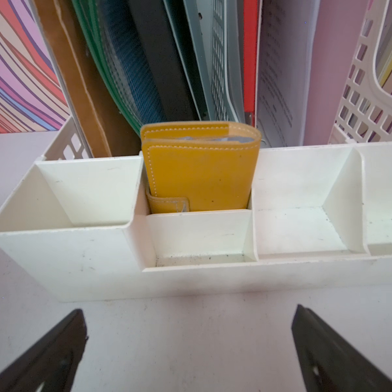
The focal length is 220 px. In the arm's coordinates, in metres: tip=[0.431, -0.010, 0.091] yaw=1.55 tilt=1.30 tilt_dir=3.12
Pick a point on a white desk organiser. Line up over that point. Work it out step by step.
White desk organiser: pixel (93, 265)
Spot straight below the gripper: (195, 368)
Error right in the picture ≈ -0.065 m
Error up in the picture ≈ 0.040 m
Picture right, in the arm's axes = (cos(yaw), sin(yaw)) = (cos(1.55), sin(1.55)) = (0.021, 1.000)
Picture up, in the arm's axes = (-sin(yaw), cos(yaw)) = (-1.000, 0.021)
Move = error right × picture right + error up × picture up = -0.065 × (0.021, 1.000) + 0.040 × (-1.000, 0.021) = (-0.041, -0.064) m
New position = tip + move = (0.431, -0.010) + (-0.041, -0.064) = (0.390, -0.074) m
Length of the move = √((-0.041)² + (-0.064)²) = 0.076 m
Lined up before moving (within 0.02 m)? 0.076 ≥ 0.02, so no
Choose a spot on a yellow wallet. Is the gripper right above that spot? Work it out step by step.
Yellow wallet: pixel (200, 170)
Spot straight below the gripper: (195, 368)
Error right in the picture ≈ 0.004 m
Error up in the picture ≈ 0.079 m
Picture right, in the arm's axes = (cos(yaw), sin(yaw)) = (cos(1.55), sin(1.55)) = (0.021, 1.000)
Picture up, in the arm's axes = (-sin(yaw), cos(yaw)) = (-1.000, 0.021)
Move = error right × picture right + error up × picture up = 0.004 × (0.021, 1.000) + 0.079 × (-1.000, 0.021) = (-0.079, 0.006) m
New position = tip + move = (0.431, -0.010) + (-0.079, 0.006) = (0.352, -0.004) m
Length of the move = √((-0.079)² + 0.006²) = 0.079 m
Lined up (within 0.02 m)? 0.079 ≥ 0.02, so no
